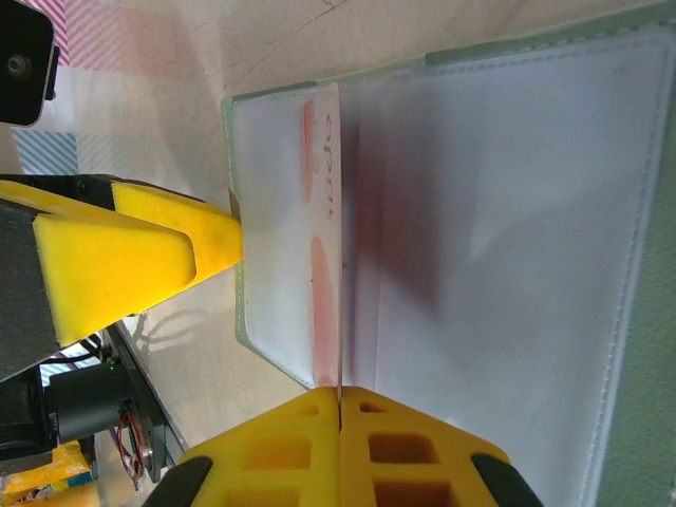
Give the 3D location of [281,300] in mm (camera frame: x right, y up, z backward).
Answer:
(-20, -17, -158)

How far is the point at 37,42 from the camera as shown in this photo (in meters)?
0.153

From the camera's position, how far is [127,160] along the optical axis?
329 millimetres

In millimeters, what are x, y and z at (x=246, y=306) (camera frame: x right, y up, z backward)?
(-39, -23, -186)

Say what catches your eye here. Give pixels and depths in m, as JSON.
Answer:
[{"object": "card holder", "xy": [634, 349], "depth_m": 0.067}]

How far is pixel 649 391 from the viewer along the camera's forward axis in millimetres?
65

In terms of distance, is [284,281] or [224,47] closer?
[284,281]

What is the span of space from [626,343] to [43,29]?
0.204 m

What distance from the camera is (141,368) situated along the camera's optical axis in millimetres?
377

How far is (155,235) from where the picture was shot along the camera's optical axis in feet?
0.387

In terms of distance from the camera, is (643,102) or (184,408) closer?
(643,102)

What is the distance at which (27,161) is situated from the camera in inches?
22.33

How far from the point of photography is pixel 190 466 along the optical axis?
6.2 cm

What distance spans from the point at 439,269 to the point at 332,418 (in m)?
0.043

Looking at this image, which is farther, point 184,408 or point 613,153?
point 184,408

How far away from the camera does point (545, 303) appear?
0.079m

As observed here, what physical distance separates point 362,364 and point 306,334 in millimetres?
30

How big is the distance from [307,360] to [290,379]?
0.069 ft
